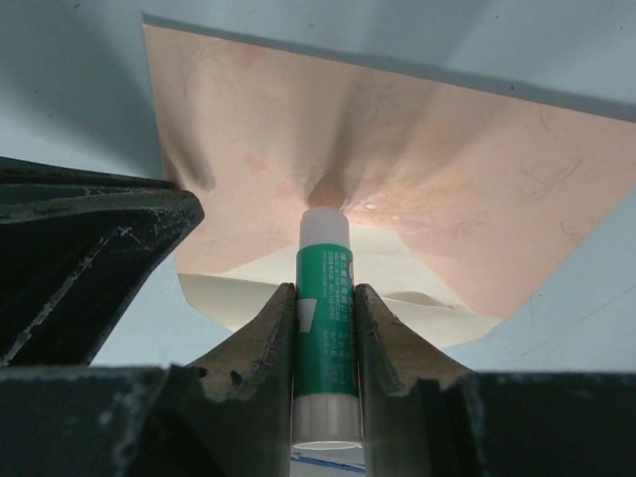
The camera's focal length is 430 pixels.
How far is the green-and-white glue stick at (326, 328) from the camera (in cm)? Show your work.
Real span ≈ 7.5 cm
Opposite edges: (326, 208), (326, 447)
Span in pixels = 447 - 208 = 239 px
Distance from the camera = focal length * real span / span in pixels = 430 * 7.5 / 239 = 13.5 cm
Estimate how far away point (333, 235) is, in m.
0.144
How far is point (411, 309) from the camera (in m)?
0.211
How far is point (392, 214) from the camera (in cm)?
16.2
